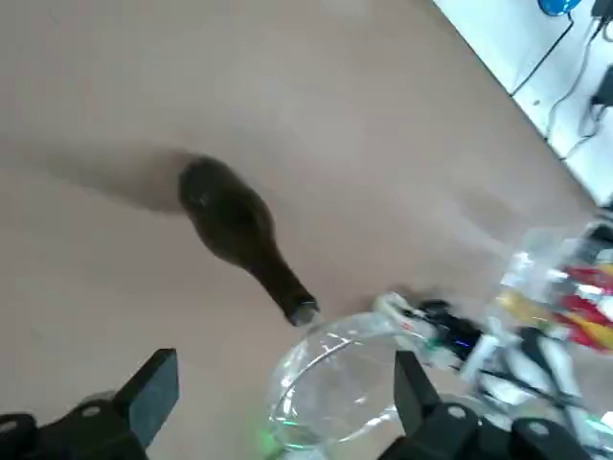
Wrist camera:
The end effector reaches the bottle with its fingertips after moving 3.0 inches left, 1.4 inches up and 9.6 inches forward.
